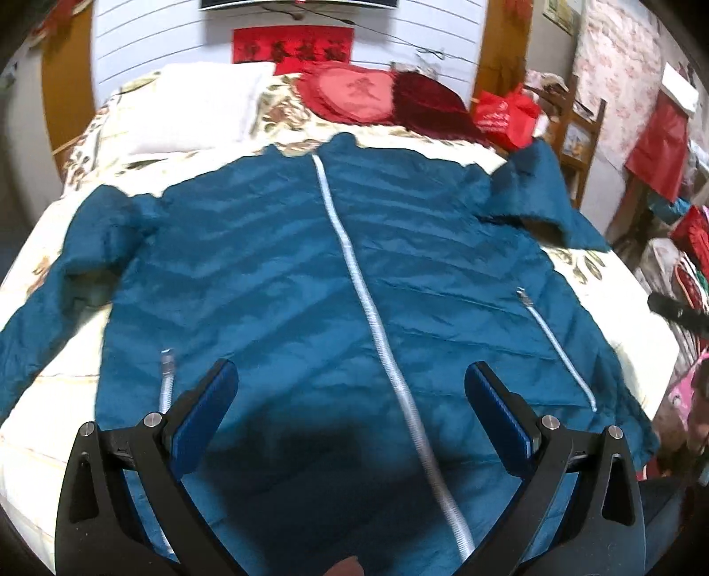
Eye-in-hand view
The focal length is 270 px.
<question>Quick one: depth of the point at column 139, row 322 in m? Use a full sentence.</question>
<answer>The point at column 139, row 322 lies at roughly 0.199 m from the camera.</answer>
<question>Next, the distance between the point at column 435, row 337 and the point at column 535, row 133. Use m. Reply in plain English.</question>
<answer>Straight-line distance, the point at column 435, row 337 to the point at column 535, row 133: 1.321 m.</answer>
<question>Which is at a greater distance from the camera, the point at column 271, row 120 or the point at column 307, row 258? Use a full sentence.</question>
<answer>Of the point at column 271, row 120 and the point at column 307, row 258, the more remote from the camera is the point at column 271, row 120.</answer>
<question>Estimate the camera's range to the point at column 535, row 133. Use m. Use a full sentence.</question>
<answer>Looking through the camera, the point at column 535, row 133 is about 0.919 m away.</answer>
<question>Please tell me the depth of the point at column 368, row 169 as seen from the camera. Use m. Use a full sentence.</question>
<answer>The point at column 368, row 169 lies at roughly 0.419 m from the camera.</answer>
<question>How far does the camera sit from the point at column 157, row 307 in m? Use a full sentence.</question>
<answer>Relative to the camera, the point at column 157, row 307 sits at a depth of 0.214 m.</answer>
